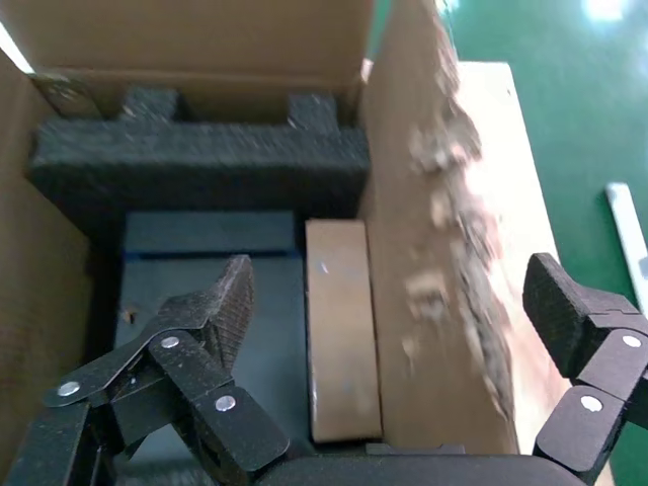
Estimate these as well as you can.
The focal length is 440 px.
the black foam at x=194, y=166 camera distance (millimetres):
357
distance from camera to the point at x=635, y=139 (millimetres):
1228
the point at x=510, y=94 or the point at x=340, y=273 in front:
point at x=340, y=273
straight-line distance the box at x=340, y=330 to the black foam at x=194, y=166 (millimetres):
174
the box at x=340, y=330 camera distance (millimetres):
359
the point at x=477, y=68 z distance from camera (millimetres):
1181
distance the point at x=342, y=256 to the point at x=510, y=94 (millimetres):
1021
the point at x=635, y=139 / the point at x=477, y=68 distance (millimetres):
532
